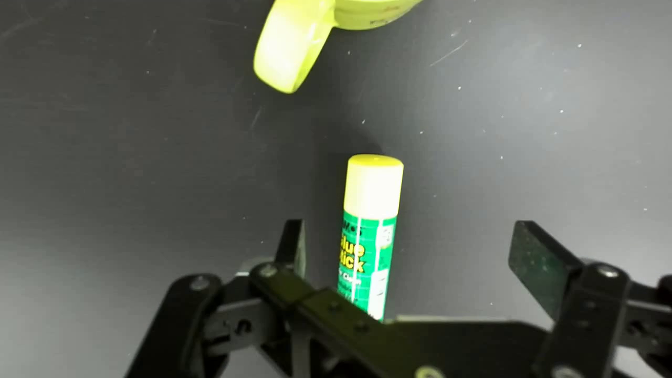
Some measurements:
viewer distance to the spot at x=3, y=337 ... 254 mm
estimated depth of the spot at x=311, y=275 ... 242 mm
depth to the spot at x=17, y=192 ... 226 mm
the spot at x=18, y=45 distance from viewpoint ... 203 mm
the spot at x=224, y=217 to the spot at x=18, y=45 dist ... 139 mm
